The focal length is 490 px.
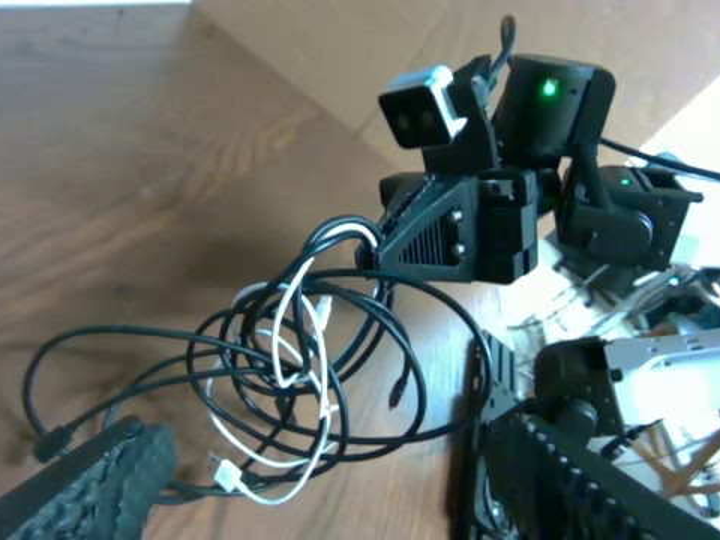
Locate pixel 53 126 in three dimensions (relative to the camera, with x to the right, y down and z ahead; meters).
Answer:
(-0.319, -0.149, 0.484)

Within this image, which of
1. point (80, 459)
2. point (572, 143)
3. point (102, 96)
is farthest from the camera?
point (102, 96)

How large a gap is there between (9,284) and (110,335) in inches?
3.17

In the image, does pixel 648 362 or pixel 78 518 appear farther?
pixel 648 362

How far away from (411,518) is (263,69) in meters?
0.815

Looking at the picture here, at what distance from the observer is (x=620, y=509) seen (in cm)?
6.6

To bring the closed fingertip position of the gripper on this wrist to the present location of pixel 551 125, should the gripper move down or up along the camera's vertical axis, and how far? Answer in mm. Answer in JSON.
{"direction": "up", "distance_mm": 130}

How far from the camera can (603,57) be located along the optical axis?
79.9 centimetres

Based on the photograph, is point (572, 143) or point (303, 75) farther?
point (303, 75)

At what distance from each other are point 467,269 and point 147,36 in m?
0.701

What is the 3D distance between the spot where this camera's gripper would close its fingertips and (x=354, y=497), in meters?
0.342

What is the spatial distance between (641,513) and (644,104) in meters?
0.921

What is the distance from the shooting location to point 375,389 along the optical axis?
0.504m

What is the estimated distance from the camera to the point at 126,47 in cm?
68.1

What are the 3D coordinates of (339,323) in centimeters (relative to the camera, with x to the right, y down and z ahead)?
(-2.4, 5.9, 54.2)

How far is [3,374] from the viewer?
11.89 inches

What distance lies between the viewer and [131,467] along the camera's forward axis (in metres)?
0.087

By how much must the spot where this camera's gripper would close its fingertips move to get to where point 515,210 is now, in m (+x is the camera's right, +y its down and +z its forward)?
(0.097, -0.068, 0.196)

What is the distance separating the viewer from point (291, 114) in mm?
854

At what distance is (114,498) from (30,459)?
0.865 feet

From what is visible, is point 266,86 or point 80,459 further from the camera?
point 266,86

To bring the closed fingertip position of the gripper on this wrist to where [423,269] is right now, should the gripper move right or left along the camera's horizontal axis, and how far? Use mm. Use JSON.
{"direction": "right", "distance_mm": 43}

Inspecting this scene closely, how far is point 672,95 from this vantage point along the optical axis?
80.7cm

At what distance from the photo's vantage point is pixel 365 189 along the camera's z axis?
81.7 centimetres

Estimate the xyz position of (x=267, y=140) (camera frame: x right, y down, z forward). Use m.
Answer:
(-0.142, -0.198, 0.735)

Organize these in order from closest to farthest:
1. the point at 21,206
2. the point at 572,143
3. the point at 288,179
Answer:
1. the point at 572,143
2. the point at 21,206
3. the point at 288,179

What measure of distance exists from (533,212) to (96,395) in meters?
0.314
